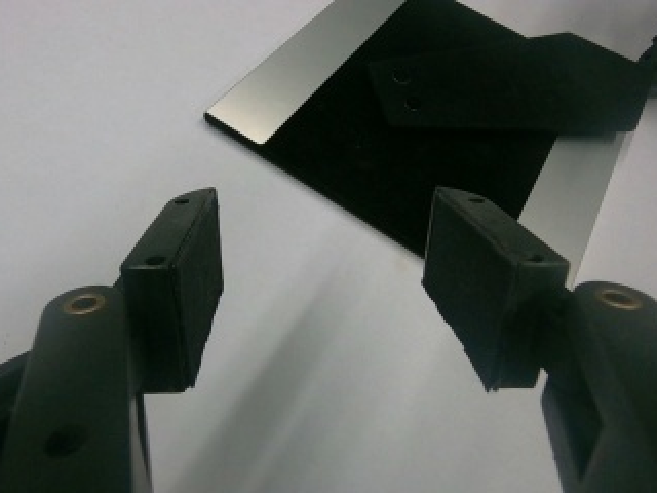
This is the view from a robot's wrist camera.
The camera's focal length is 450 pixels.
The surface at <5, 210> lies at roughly 14.8 cm from the camera.
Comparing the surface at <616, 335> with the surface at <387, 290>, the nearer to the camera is the surface at <616, 335>.
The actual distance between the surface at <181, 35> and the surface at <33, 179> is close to 10.0 cm.
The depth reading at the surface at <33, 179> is 15.6 cm.
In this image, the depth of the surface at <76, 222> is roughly 15.2 cm.
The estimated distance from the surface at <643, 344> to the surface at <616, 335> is 0.3 cm.
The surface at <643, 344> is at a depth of 6.5 cm.
